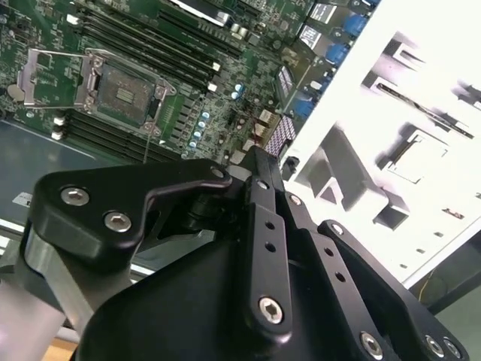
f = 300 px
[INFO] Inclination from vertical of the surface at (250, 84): 88°
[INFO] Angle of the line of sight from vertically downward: 33°
